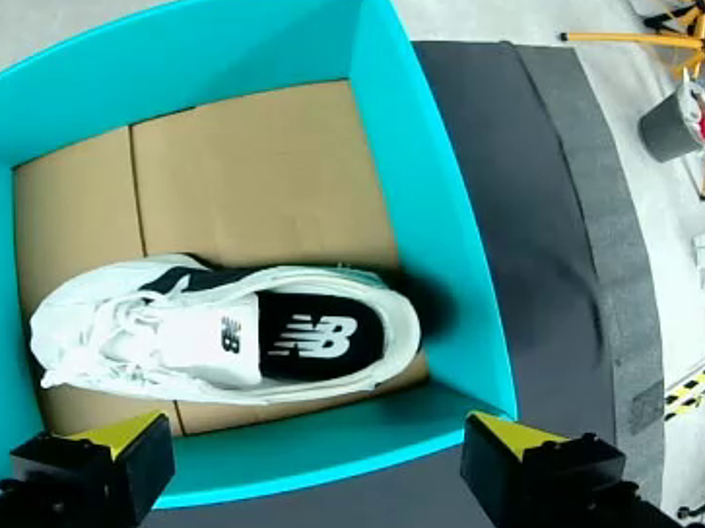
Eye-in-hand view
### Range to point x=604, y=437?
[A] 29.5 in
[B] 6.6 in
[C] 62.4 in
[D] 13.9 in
[D]

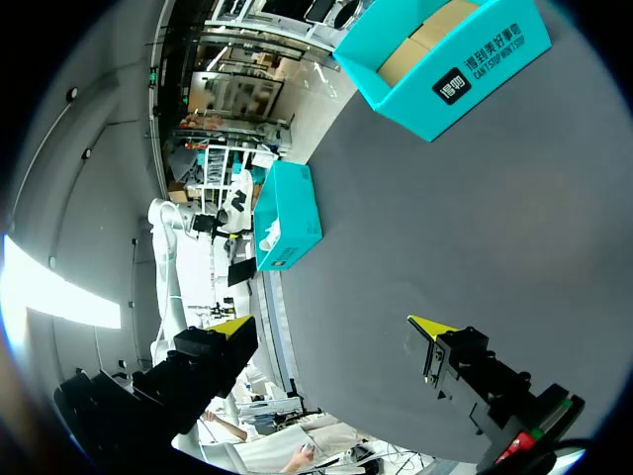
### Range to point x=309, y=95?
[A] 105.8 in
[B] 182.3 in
[A]

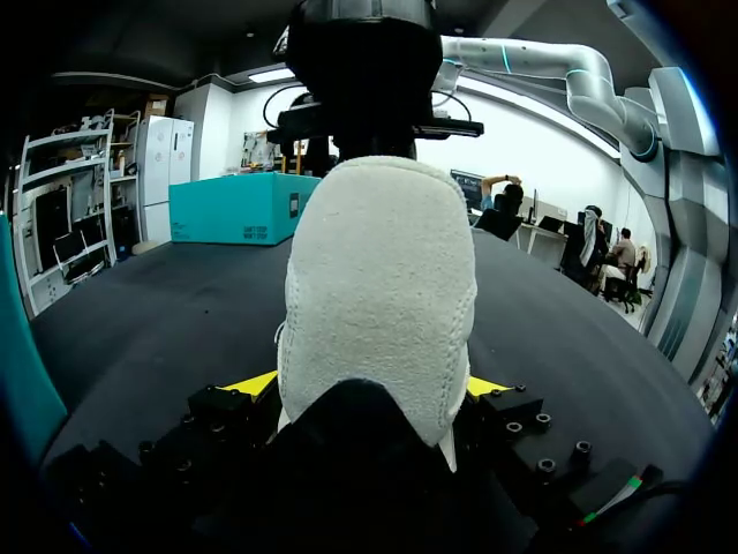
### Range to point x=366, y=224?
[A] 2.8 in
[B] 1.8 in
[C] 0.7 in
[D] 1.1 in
[A]

